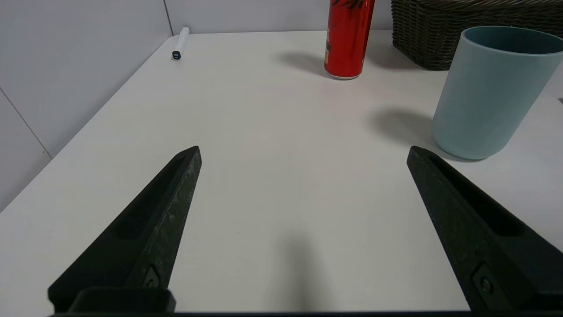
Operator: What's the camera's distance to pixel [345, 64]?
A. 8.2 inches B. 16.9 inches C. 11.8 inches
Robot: B
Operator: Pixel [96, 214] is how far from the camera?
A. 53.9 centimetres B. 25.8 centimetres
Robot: B
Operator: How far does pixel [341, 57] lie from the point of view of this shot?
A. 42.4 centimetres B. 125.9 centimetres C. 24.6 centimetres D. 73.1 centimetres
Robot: A
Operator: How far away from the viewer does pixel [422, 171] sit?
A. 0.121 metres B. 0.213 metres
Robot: A
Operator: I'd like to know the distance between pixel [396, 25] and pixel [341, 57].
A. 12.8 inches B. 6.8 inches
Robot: B
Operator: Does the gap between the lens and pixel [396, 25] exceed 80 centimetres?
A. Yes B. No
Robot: B
